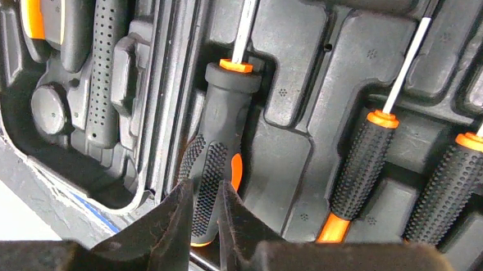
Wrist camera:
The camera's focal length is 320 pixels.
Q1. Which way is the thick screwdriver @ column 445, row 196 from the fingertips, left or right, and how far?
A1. right by 87 millimetres

